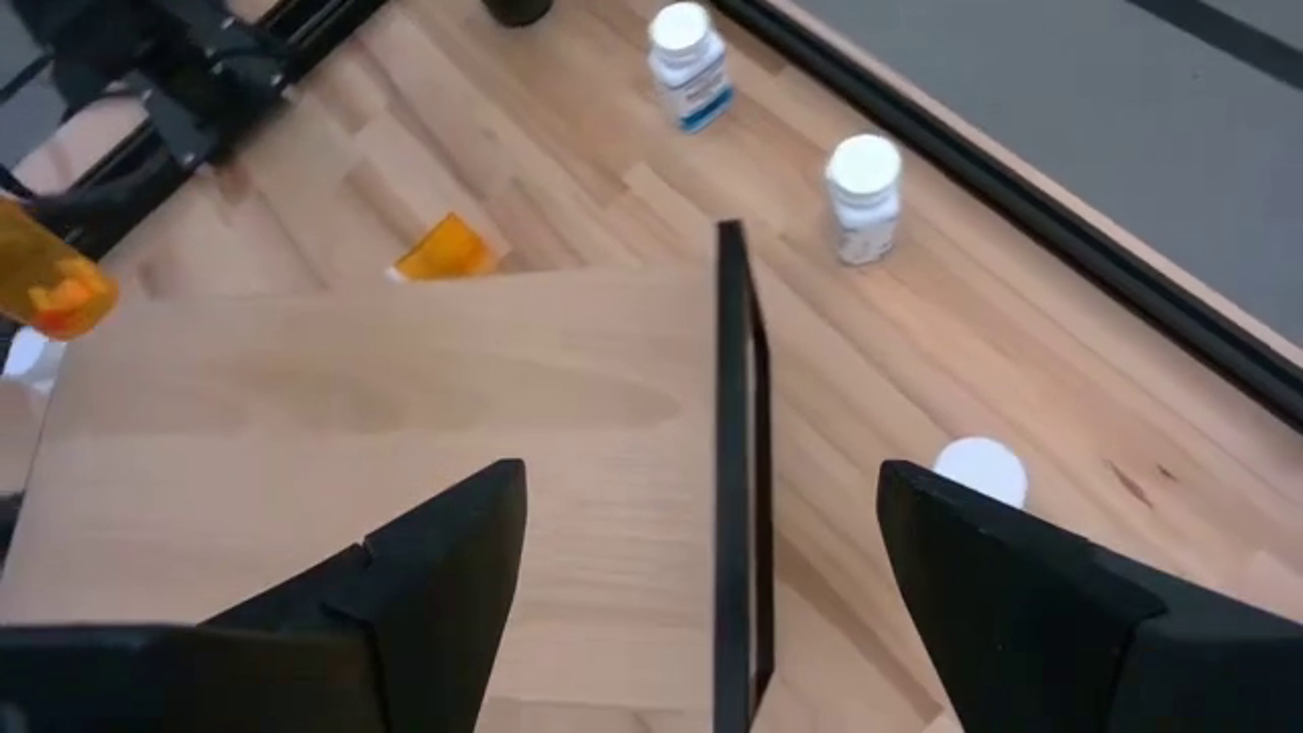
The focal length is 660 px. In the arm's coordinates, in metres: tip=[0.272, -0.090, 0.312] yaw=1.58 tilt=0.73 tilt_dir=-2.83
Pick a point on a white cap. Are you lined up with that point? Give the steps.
White cap: pixel (980, 465)
Where the gripper would land if lowered straight down: (797, 567)
Error right in the image: about 0.097 m
Error up in the image: about 0.047 m
Image right, in the arm's axes = (cos(yaw), sin(yaw)) = (cos(1.58), sin(1.58)) = (-0.009, 1.000)
Image up, in the arm's axes = (-sin(yaw), cos(yaw)) = (-1.000, -0.009)
Move = error right * image right + error up * image up = 0.097 * (-0.009, 1.000) + 0.047 * (-1.000, -0.009) = (-0.048, 0.097) m
Goal = tip + move = (0.272, -0.090) + (-0.048, 0.097) = (0.224, 0.007) m
Length of the move = sqrt((-0.048)^2 + 0.097^2) = 0.108 m
Lined up (within 0.02 m)? 0.108 >= 0.02, so no
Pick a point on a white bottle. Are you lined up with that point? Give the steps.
White bottle: pixel (685, 60)
Where the gripper would land if lowered straight down: (797, 567)
Error right in the image: about -0.048 m
Error up in the image: about 0.323 m
Image right, in the arm's axes = (cos(yaw), sin(yaw)) = (cos(1.58), sin(1.58)) = (-0.009, 1.000)
Image up, in the arm's axes = (-sin(yaw), cos(yaw)) = (-1.000, -0.009)
Move = error right * image right + error up * image up = -0.048 * (-0.009, 1.000) + 0.323 * (-1.000, -0.009) = (-0.323, -0.051) m
Goal = tip + move = (0.272, -0.090) + (-0.323, -0.051) = (-0.051, -0.141) m
Length of the move = sqrt((-0.323)^2 + (-0.051)^2) = 0.327 m
Lined up (within 0.02 m)? 0.327 >= 0.02, so no
